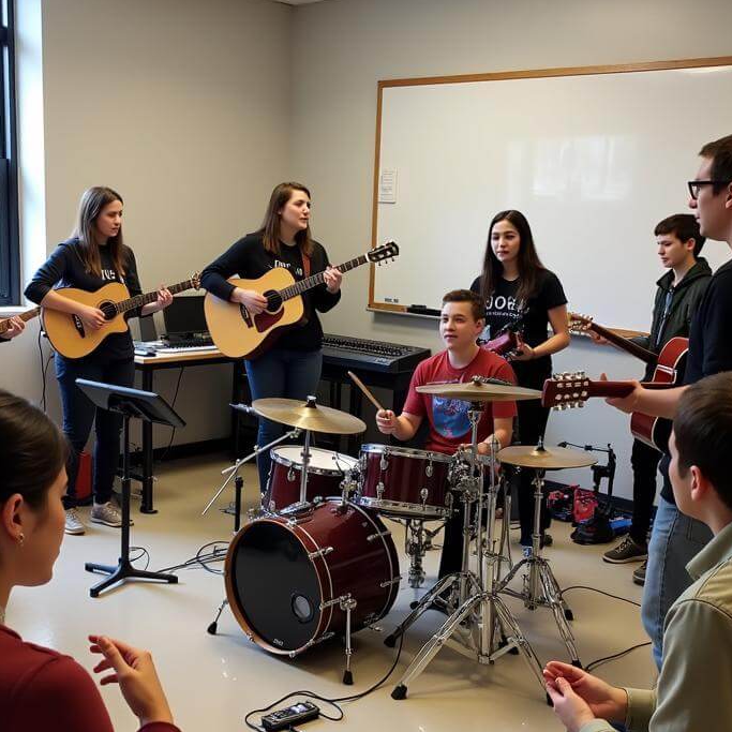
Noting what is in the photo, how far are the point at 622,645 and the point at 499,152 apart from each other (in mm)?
2973

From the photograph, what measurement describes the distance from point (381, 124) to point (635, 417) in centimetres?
355

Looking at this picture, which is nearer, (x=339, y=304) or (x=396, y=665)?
(x=396, y=665)

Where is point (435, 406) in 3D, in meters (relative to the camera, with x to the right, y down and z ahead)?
(0.26, 0.15, 3.78)

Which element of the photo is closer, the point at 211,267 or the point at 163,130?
the point at 211,267

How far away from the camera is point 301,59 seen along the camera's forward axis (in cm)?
669

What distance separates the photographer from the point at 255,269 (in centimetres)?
488

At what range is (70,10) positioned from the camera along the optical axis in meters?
5.50

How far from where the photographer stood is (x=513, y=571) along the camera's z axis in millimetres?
3558

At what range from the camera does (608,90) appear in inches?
207

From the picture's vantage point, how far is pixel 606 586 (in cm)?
435

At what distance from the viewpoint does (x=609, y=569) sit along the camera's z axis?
15.0 feet

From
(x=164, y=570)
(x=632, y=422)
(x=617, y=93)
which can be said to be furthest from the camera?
(x=617, y=93)

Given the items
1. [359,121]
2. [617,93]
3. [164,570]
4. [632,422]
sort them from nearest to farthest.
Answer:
[632,422], [164,570], [617,93], [359,121]

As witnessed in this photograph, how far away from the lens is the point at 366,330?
21.2ft

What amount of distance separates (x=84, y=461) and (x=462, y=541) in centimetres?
237

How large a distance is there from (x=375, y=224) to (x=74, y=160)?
183 centimetres

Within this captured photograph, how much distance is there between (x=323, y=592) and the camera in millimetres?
3233

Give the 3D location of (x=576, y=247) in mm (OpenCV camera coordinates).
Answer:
(1102, -621, 5433)

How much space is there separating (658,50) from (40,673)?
4806mm

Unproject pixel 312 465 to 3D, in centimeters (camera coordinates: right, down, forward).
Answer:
(-19, 36, 368)

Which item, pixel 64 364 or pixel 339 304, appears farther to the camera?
pixel 339 304

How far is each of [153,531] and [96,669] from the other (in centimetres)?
366
